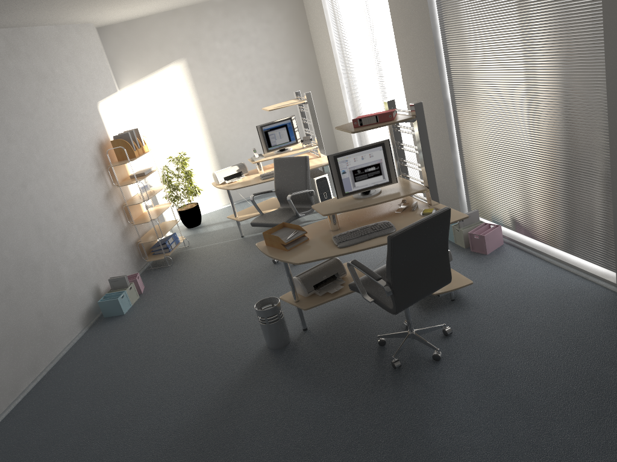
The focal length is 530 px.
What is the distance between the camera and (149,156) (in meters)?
8.04

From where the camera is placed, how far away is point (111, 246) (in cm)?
622

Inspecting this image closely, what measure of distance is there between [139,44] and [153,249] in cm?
303

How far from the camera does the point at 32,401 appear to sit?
448 cm

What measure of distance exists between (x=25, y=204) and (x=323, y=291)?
2.96 m

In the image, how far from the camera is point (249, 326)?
4748 mm

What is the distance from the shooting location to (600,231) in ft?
13.0

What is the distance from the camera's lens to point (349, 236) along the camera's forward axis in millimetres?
4093

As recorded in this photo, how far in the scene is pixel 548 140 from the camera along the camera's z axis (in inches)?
163

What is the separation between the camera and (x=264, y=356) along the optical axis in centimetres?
423

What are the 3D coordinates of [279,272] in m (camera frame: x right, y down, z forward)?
(-0.30, 0.44, 5.66)

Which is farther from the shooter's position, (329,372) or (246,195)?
(246,195)

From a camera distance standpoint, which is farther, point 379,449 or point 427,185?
point 427,185

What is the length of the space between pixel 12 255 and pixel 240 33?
478 centimetres

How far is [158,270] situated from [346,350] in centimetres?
340

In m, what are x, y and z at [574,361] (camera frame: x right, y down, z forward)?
(1.65, 0.81, 3.31)

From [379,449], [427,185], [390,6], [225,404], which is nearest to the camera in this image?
[379,449]

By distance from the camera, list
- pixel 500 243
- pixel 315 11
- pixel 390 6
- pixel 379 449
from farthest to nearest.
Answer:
pixel 315 11
pixel 390 6
pixel 500 243
pixel 379 449

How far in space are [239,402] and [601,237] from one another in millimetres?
2906

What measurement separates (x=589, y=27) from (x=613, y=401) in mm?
2312

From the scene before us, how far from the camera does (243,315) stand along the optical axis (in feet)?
16.3

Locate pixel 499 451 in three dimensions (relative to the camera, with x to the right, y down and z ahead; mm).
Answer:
(1008, 1167, 2823)

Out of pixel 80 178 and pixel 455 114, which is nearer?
pixel 455 114
